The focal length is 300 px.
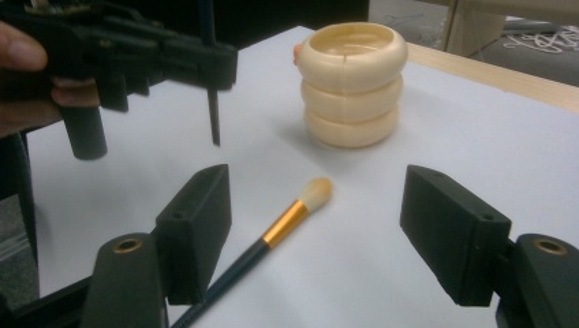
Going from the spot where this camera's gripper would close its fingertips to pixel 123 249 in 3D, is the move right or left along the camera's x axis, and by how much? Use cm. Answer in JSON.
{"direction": "left", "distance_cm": 4.5}

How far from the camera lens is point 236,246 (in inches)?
9.64

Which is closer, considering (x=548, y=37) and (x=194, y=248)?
(x=194, y=248)

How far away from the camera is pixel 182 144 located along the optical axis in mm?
360

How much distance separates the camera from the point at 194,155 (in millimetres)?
342

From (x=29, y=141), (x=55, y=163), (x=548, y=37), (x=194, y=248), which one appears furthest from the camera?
(x=548, y=37)

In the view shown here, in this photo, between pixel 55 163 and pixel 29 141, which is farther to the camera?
pixel 29 141

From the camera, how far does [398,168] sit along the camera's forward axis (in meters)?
0.284

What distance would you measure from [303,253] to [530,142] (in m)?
0.246

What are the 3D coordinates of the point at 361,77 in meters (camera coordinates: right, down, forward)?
(0.061, -0.073, 0.250)

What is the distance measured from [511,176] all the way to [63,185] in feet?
1.500

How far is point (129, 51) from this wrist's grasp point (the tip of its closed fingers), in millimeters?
130

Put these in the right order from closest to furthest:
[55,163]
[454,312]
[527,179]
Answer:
[454,312]
[527,179]
[55,163]

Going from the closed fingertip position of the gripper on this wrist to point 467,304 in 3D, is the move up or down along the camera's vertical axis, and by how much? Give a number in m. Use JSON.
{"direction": "down", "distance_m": 0.028}

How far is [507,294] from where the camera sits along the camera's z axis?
6.5cm

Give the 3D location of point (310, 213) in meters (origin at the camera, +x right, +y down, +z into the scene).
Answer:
(0.019, 0.043, 0.258)

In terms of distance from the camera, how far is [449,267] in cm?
7.7

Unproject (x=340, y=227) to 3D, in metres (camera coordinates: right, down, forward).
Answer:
(0.043, 0.052, 0.244)

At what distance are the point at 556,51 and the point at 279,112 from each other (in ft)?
6.635

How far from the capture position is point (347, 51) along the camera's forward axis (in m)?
0.327

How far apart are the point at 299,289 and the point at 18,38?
0.220 m

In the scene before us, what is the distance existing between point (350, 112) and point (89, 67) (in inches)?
7.94

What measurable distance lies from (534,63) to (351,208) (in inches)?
75.54

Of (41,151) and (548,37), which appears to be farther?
(548,37)

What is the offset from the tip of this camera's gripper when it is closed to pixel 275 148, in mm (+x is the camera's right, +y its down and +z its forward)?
(-24, -24, 218)

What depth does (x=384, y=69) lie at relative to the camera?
0.253 meters

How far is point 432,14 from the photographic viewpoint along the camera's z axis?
2553 millimetres
